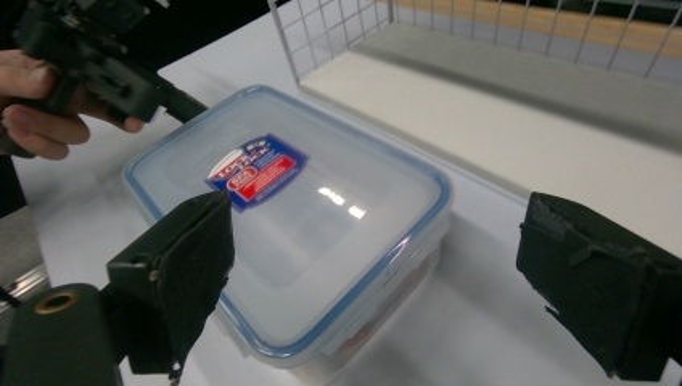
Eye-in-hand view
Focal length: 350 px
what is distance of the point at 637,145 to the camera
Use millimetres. 232 millimetres
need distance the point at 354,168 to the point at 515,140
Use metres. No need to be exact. 0.14 metres
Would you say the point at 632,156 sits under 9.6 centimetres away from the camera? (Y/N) N
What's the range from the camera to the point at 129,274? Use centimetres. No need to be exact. 6 centimetres
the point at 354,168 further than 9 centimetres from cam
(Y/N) Y
